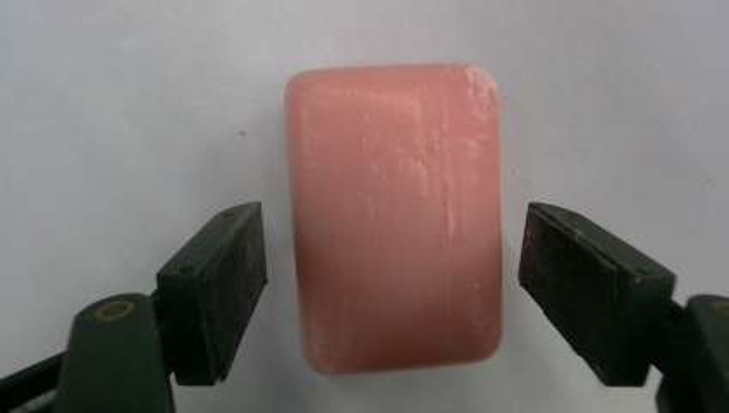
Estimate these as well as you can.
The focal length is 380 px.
**What's the camera depth reading for the pink soap bar located at (x=396, y=214) in cm?**
I'd say 8.9cm.

**From where this photo was taken, how far away is the spot at pixel (x=444, y=164) in cm?**
Its depth is about 8.8cm.

**How far away does the spot at pixel (x=551, y=360) sit from the point where this was shot in cm?**
Somewhere near 12.6cm.

**Estimate how far the spot at pixel (x=79, y=219) lies from the pink soap bar located at (x=396, y=214) in the physical scene. In cm, please.**
I'd say 9.7cm.

**How far is the spot at pixel (x=226, y=169) from me, looking through this camera in cm?**
It's 11.4cm away.

**Looking at this photo, is the spot at pixel (x=293, y=123) farther from the camera than the spot at pixel (x=79, y=219)? Return a boolean.**
False

